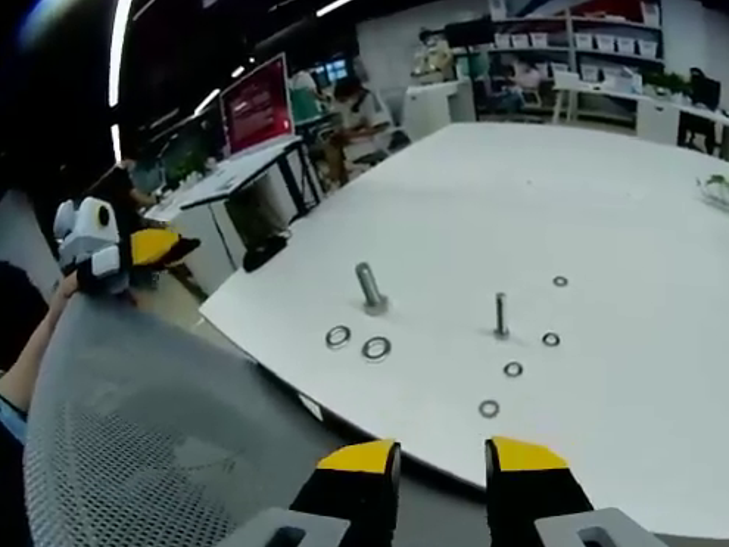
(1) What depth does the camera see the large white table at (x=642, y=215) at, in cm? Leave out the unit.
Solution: 39.2
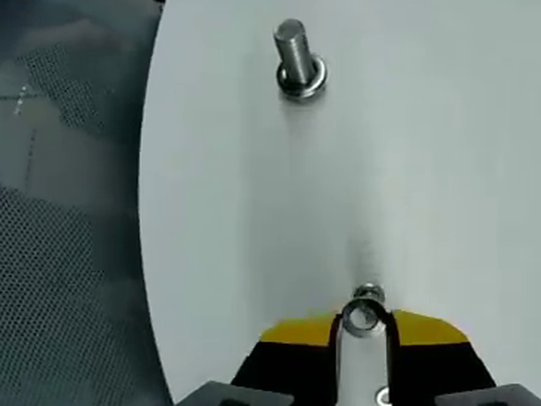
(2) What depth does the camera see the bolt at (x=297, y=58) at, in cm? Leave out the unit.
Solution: 18.6
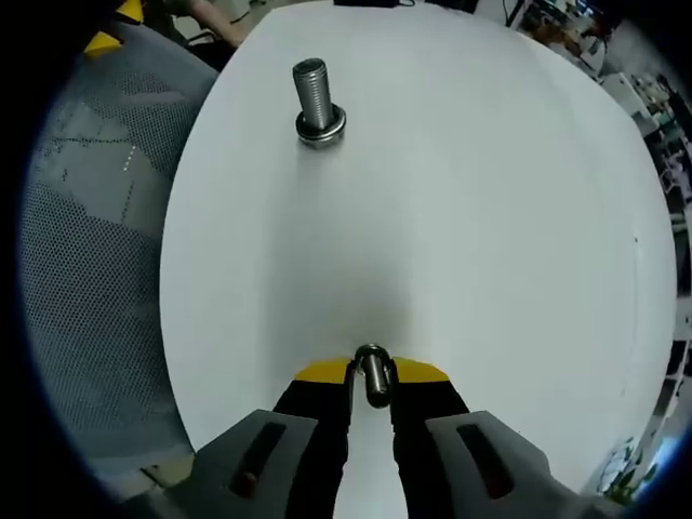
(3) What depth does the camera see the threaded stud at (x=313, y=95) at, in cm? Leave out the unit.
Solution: 11.0
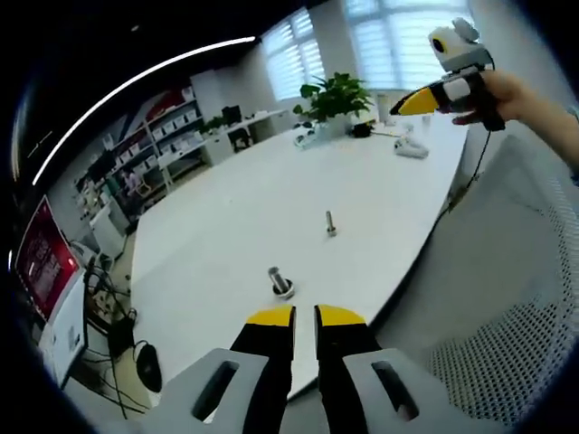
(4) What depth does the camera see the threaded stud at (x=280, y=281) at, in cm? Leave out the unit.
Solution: 30.3
